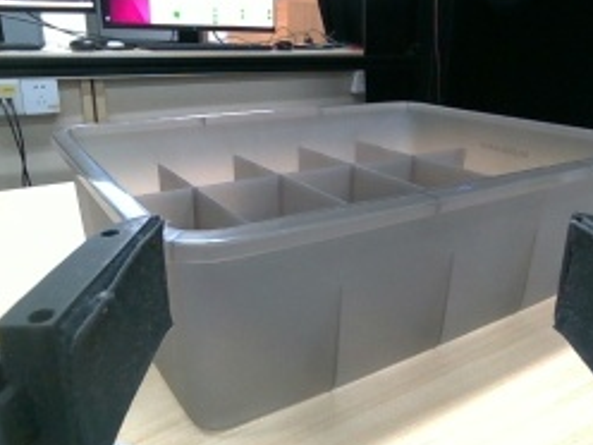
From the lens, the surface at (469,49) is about 141 centimetres away.
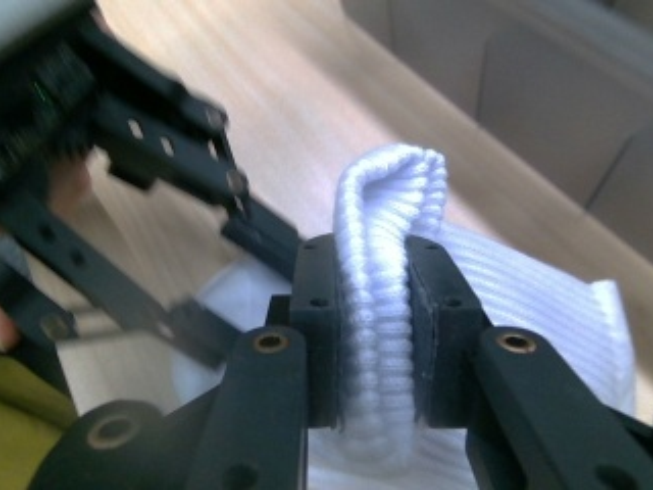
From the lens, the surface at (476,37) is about 16 centimetres away.
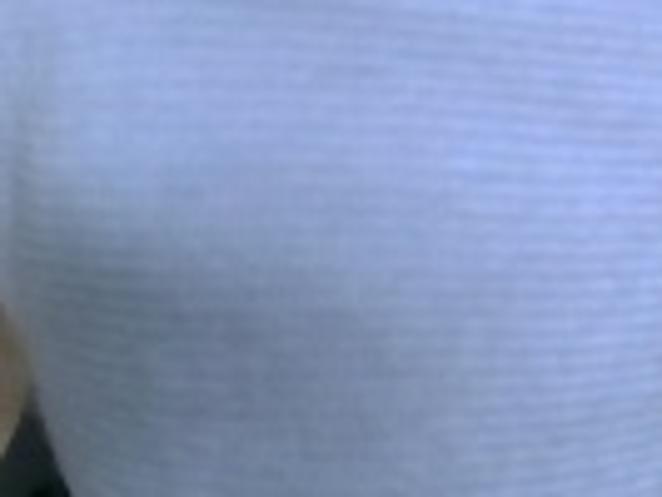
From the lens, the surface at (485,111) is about 5 centimetres away.
